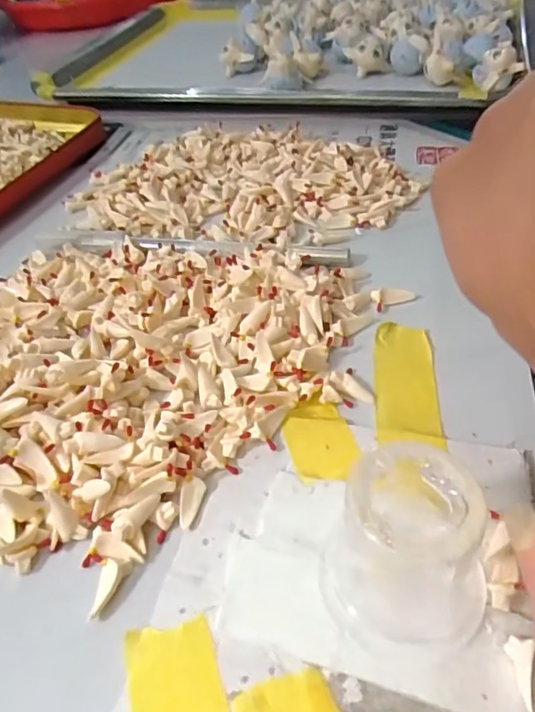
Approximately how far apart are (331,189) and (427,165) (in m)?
0.064

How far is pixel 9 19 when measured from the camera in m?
0.582

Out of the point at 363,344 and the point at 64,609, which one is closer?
the point at 64,609

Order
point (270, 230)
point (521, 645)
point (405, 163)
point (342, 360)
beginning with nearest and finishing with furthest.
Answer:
1. point (521, 645)
2. point (342, 360)
3. point (270, 230)
4. point (405, 163)

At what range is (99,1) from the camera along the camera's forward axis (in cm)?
55.2

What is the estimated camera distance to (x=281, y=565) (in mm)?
144

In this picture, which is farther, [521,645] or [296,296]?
[296,296]

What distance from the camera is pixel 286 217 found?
0.261 m

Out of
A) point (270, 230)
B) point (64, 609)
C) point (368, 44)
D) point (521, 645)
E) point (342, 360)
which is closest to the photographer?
point (521, 645)

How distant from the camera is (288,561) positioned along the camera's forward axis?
0.144 m

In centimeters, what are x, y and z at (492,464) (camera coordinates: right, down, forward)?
(6.4, 3.1, 16.4)

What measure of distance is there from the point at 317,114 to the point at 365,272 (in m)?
0.165

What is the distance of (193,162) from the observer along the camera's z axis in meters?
0.308

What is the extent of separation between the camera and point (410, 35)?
37.3cm

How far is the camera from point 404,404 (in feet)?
0.604

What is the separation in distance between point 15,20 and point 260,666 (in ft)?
2.213

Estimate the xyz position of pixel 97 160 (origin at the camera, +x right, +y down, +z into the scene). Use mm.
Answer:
(-104, -120, 342)

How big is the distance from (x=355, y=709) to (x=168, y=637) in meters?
0.045

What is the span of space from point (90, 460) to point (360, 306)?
0.374 feet

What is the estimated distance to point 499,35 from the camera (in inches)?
14.64

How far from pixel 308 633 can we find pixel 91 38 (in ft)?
2.109

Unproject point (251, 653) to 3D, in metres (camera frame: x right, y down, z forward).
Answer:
(-0.004, 0.067, 0.132)
